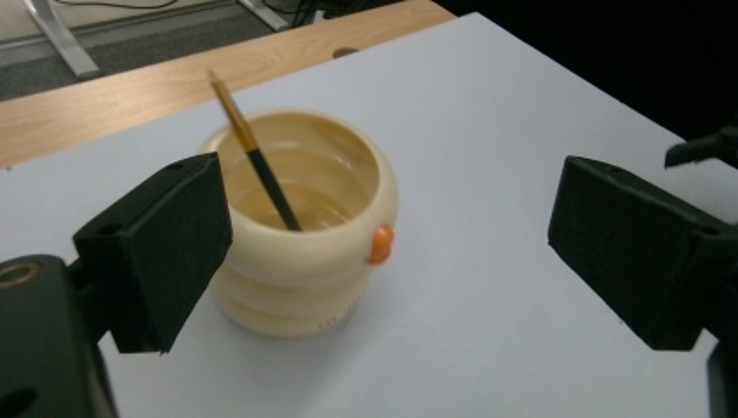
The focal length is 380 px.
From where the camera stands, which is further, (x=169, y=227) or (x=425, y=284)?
(x=425, y=284)

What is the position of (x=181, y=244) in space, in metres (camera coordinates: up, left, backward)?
(-0.007, 0.037, -0.075)

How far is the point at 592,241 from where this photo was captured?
81 mm

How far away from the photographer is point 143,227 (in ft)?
0.212

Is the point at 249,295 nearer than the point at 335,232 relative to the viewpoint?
No

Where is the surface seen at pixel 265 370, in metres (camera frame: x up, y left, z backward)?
(-0.091, 0.059, -0.213)

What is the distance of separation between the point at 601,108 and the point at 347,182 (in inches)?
17.09

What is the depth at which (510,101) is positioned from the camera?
1.471ft

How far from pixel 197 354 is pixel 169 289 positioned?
0.164 m

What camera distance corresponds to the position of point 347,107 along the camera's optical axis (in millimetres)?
374

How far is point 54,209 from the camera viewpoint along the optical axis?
243 mm

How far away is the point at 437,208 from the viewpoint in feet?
1.038

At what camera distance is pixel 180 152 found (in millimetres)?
294

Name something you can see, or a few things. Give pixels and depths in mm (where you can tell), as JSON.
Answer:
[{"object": "cup", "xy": [296, 279], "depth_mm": 162}, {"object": "brush", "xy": [261, 164]}]

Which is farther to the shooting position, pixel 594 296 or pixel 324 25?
pixel 324 25

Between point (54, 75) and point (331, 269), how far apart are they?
148.7cm

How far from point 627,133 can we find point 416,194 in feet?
1.072

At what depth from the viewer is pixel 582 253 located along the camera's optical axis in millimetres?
84
